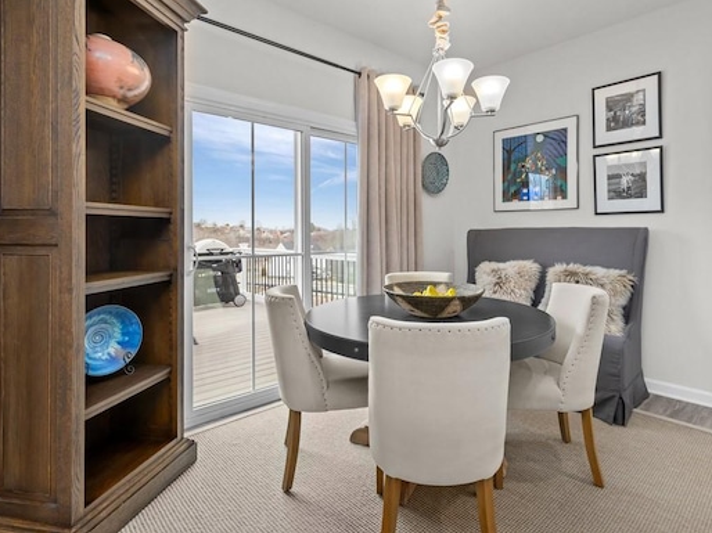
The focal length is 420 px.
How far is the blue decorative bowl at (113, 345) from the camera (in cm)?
188.0
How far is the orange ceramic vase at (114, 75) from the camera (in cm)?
174.1
